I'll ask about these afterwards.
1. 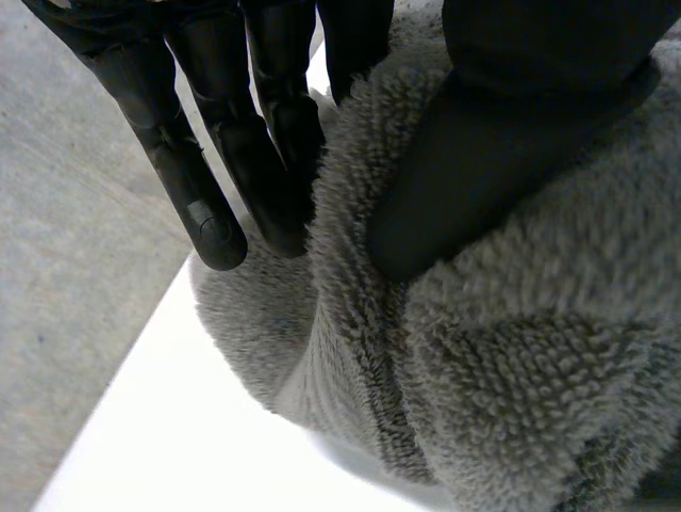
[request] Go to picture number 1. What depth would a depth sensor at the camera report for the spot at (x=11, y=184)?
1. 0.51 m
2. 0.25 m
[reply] 1
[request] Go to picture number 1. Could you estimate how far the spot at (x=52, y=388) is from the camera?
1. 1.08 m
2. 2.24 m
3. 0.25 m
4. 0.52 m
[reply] 4
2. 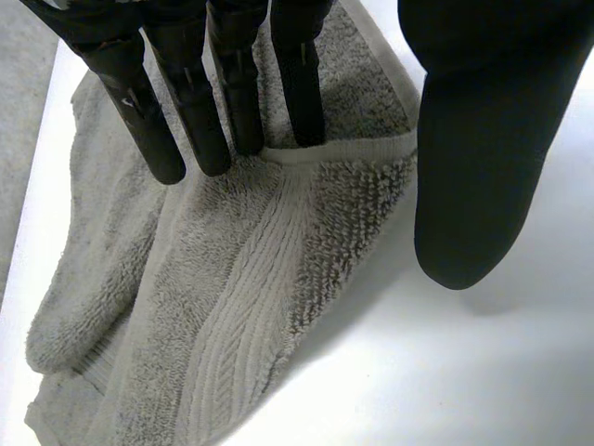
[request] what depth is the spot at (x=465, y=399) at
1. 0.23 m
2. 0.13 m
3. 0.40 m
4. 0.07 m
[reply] 2
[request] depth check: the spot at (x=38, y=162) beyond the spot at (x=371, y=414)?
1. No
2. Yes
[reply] 2
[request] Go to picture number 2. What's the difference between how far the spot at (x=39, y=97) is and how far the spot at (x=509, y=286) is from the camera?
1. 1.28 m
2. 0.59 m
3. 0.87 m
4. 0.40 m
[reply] 2
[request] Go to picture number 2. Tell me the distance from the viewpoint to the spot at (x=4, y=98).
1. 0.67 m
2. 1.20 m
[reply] 1
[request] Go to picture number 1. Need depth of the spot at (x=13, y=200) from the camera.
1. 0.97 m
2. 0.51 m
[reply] 2
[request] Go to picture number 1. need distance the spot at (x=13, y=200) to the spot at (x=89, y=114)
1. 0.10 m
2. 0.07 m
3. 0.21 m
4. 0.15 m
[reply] 4
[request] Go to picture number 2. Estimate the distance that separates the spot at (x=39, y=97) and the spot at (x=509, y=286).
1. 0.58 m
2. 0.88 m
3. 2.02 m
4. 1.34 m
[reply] 2
